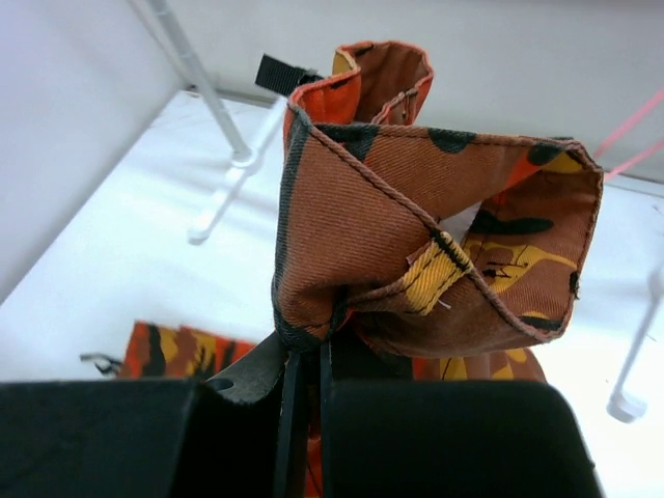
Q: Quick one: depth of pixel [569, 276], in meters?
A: 0.112 m.
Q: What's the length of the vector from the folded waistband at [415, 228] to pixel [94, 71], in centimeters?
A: 94.6 cm.
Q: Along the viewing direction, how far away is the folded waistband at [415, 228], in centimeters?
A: 8.4 cm.
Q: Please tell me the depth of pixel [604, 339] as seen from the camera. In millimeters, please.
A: 520 mm.
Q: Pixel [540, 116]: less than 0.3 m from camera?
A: No.
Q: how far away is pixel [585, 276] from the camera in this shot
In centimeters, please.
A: 56.3 cm.
